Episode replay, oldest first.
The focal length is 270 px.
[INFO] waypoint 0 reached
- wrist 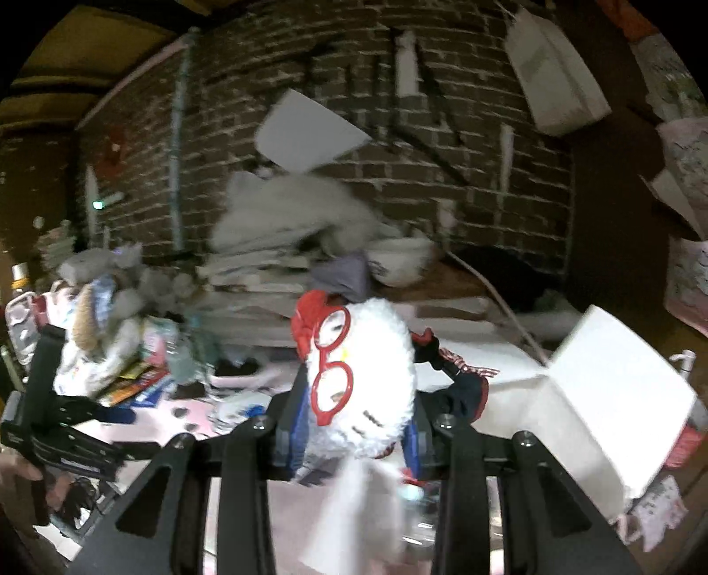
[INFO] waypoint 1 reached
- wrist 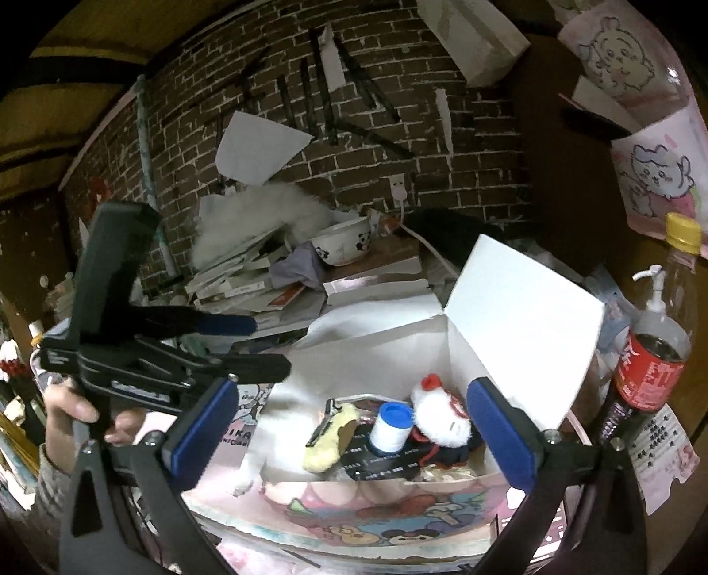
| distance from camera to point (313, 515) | 4.7 inches. |
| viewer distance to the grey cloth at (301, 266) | 18.9 inches. |
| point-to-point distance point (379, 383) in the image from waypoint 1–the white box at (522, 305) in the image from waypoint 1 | 6.4 inches. |
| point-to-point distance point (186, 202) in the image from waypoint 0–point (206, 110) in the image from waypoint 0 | 12.8 inches. |
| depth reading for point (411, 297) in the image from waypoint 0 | 14.8 inches. |
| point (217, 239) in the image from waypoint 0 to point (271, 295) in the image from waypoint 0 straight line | 8.4 inches. |
